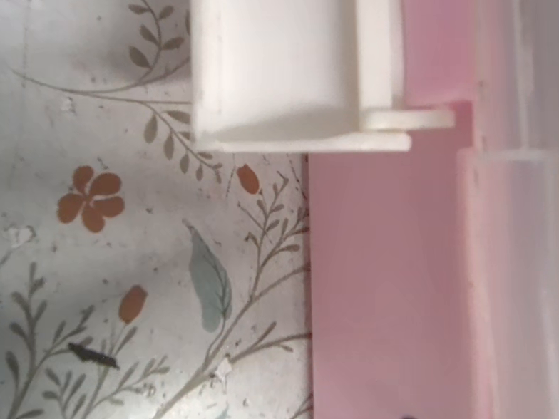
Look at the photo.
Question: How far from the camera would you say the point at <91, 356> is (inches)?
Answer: 5.0 in

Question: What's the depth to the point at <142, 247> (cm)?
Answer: 13.5 cm

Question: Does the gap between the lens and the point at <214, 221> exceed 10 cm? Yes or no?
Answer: Yes

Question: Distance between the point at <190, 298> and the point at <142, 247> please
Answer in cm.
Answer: 2.1 cm

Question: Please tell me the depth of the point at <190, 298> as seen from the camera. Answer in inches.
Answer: 5.6 in

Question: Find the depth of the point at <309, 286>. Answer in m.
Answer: 0.166 m

